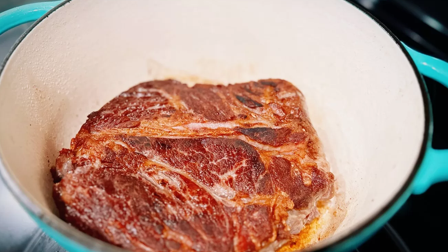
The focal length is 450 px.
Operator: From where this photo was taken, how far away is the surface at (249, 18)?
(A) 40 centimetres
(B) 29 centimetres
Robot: A
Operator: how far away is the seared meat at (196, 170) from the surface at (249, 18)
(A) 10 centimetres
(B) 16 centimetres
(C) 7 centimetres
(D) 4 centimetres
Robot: B
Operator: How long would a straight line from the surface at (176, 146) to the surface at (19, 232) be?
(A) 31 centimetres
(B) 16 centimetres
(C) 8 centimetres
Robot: B
